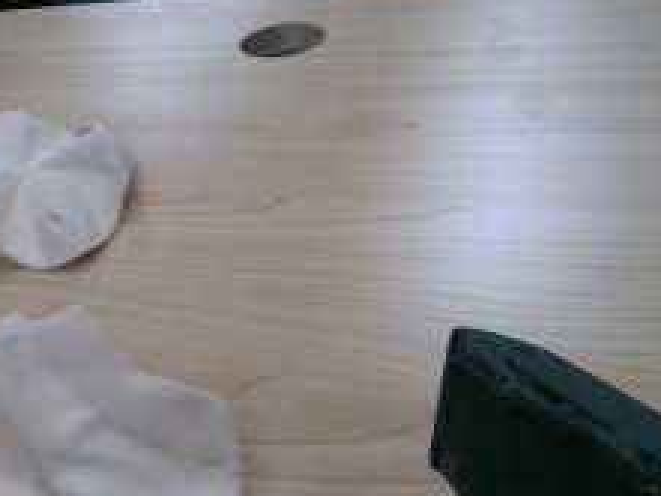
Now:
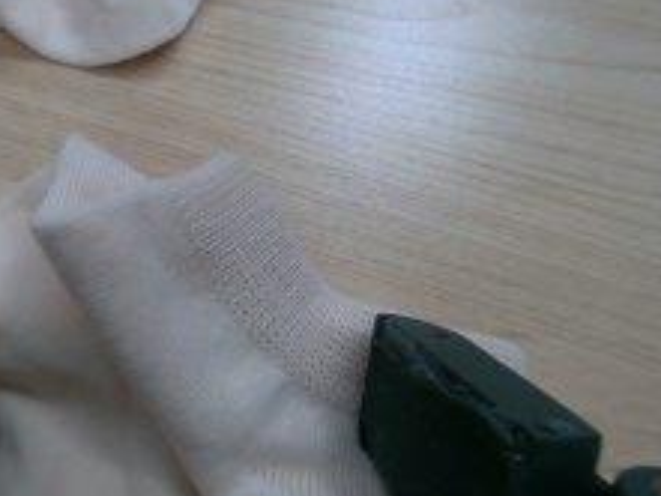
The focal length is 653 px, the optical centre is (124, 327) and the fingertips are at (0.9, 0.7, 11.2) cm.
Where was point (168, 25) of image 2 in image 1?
[92, 240]
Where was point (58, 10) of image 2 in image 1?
[35, 242]
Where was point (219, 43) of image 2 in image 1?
[129, 245]
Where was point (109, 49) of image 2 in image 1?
[58, 258]
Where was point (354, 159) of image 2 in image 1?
[195, 297]
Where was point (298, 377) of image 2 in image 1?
[105, 417]
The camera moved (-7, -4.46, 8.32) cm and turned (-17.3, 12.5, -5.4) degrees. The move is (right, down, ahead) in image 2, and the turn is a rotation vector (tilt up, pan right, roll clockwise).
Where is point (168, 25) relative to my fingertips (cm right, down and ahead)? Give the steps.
Same point in image 1: (92, 240)
Lens distortion: small
Without the rotation = (92, 240) rotated by (17.3, -12.5, 5.4) degrees = (-46, 6)
Shift in x = -46 − 168 = -214 px
Pixels from centre = -46 − 124 = -170 px
Depth = (focal length × move right − pixels from centre × move ahead) ÷ shift = (653 × (-7) − (-170) × 8.32) ÷ (-214) = (-4571 − (-1414.4)) ÷ (-214) = -3156.6 ÷ (-214) = 14.8 cm
Right of the camera = (x − centre x) × depth ÷ focal length = (168 − 124) × 14.8 ÷ 653 = 1.0 cm
Down from the camera = (y − centre y) × depth ÷ focal length = (25 − 327) × 14.8 ÷ 653 = -6.8 cm
From the fingertips = (right, down, depth) − fingertips = (1.0, -6.8, 14.8) − (0.9, 0.7, 11.2) = (0.1, -7.5, 3.6) cm
If I closed now, would that point be between the fingertips? no
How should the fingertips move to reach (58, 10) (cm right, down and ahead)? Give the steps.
Same point in image 1: (35, 242)
Lens distortion: small
Without the rotation = (35, 242) rotated by (17.3, -12.5, 5.4) degrees = (-114, -3)
Shift in x = -114 − 58 = -172 px
Pixels from centre = -114 − 124 = -238 px
Depth = (focal length × move right − pixels from centre × move ahead) ÷ shift = (653 × (-7) − (-238) × 8.32) ÷ (-172) = (-4571 − (-1980.16)) ÷ (-172) = -2590.84 ÷ (-172) = 15.1 cm
Right of the camera = (x − centre x) × depth ÷ focal length = (58 − 124) × 15.1 ÷ 653 = -1.5 cm
Down from the camera = (y − centre y) × depth ÷ focal length = (10 − 327) × 15.1 ÷ 653 = -7.3 cm
From the fingertips = (right, down, depth) − fingertips = (-1.5, -7.3, 15.1) − (0.9, 0.7, 11.2) = (-2.4, -8.0, 3.9) cm
If I closed now, would that point be between the fingertips? no
